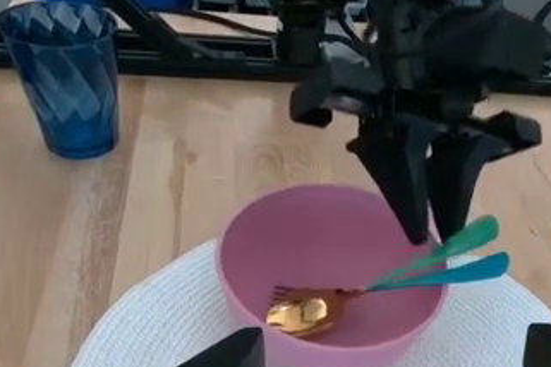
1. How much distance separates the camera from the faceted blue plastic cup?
0.480 m
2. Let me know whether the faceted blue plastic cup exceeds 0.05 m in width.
yes
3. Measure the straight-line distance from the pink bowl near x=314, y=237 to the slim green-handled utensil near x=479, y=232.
0.126 m
